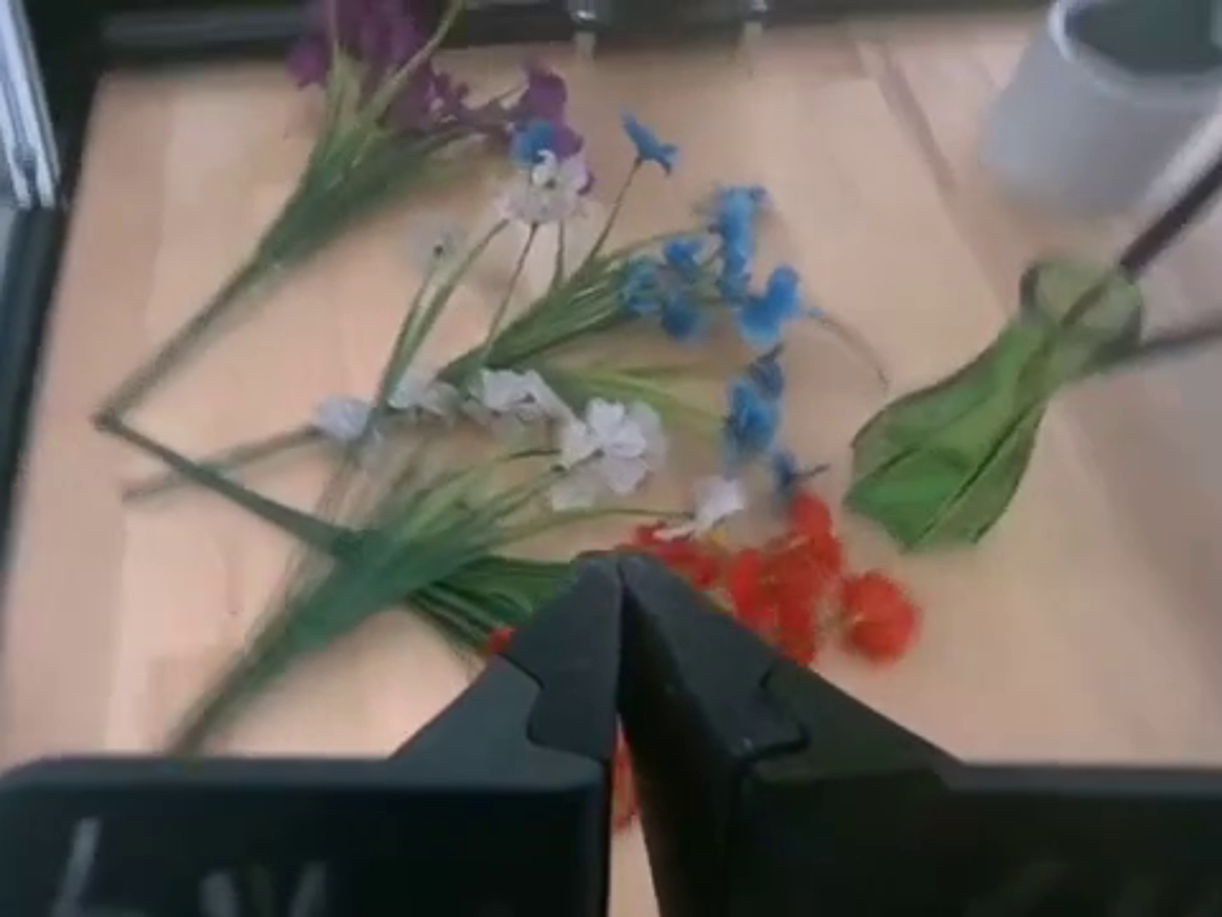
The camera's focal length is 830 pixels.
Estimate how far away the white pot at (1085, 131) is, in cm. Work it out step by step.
Actual size ~ 8.8 cm
Edges: (1030, 49), (1185, 143)
Size in pixels = sqrt((1185 - 1030)**2 + (143 - 49)**2) = 181 px
Depth = focal length * actual size / size in pixels = 830 * 8.8 / 181 = 40.4 cm
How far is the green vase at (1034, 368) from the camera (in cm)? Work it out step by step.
Actual size ~ 12.9 cm
Edges: (881, 523), (1125, 278)
Size in pixels = sqrt((1125 - 881)**2 + (523 - 278)**2) = 346 px
Depth = focal length * actual size / size in pixels = 830 * 12.9 / 346 = 30.9 cm
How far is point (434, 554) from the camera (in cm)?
31.0
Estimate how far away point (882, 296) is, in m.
0.407
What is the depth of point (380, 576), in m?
0.318
